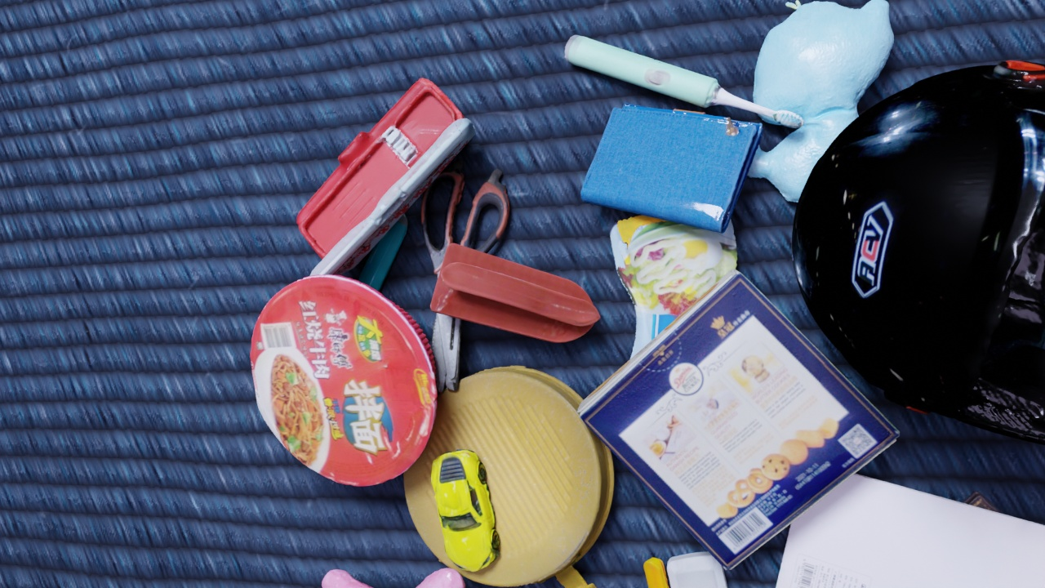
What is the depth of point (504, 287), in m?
0.63
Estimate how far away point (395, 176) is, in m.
0.67
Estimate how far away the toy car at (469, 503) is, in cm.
65.6
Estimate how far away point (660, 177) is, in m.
0.63
